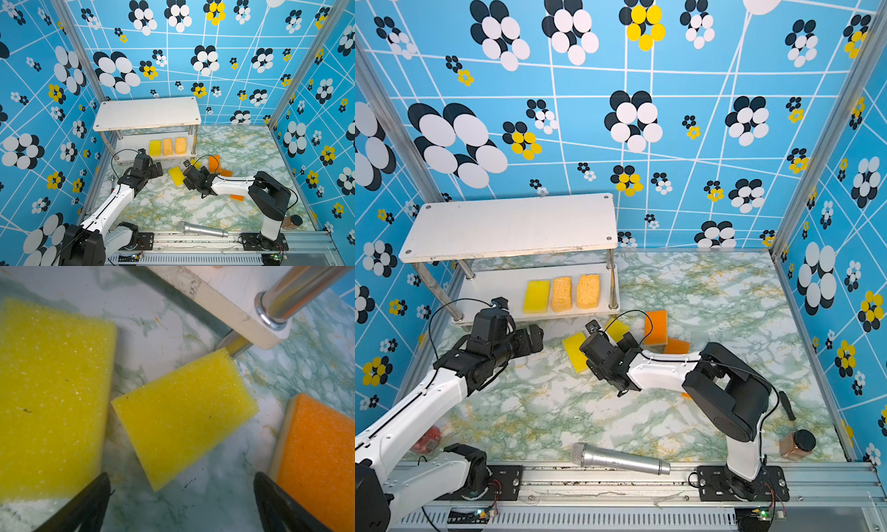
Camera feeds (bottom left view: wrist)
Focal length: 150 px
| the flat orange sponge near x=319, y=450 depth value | 0.145 meters. |
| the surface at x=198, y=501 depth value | 0.129 meters. |
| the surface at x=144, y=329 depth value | 0.148 meters. |
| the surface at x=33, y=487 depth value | 0.085 meters. |
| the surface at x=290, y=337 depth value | 0.214 meters. |
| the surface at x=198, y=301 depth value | 0.107 meters. |
